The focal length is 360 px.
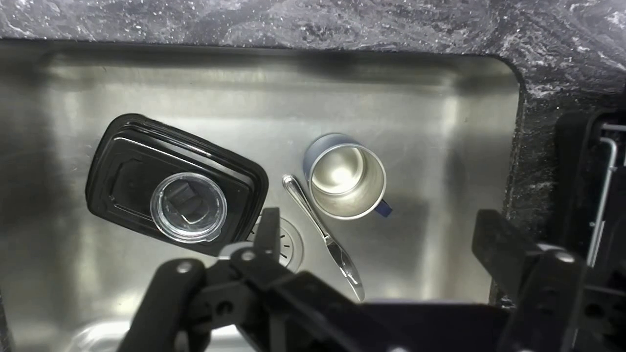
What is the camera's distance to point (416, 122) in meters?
0.495

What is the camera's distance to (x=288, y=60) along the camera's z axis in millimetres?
460

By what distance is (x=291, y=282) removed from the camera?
9.4cm

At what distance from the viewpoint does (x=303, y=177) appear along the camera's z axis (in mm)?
498

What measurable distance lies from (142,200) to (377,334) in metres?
0.424

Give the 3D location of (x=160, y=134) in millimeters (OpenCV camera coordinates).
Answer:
(-186, -54, 440)

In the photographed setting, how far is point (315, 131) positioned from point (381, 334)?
0.423 metres

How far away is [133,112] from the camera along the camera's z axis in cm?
45.6

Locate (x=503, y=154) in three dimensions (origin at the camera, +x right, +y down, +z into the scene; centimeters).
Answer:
(20.7, -2.6, 38.8)

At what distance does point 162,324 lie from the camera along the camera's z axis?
8.5 centimetres

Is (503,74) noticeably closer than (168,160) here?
Yes

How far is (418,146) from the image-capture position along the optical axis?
0.503 meters

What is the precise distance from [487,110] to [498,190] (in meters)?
0.095

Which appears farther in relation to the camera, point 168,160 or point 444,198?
point 444,198

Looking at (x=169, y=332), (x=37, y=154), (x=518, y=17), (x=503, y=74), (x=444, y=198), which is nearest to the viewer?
(x=169, y=332)

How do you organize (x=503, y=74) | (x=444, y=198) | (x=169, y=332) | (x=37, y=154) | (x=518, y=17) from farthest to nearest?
1. (x=444, y=198)
2. (x=37, y=154)
3. (x=503, y=74)
4. (x=518, y=17)
5. (x=169, y=332)

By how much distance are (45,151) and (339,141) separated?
35.5cm

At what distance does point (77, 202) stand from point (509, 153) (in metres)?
0.527

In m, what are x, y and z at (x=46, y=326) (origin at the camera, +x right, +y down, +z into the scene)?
(-0.335, 0.187, 0.452)

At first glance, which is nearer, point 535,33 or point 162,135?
point 535,33

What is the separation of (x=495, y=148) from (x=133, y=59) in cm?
44.2

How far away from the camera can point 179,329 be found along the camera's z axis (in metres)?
0.084

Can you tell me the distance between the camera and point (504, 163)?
386 mm
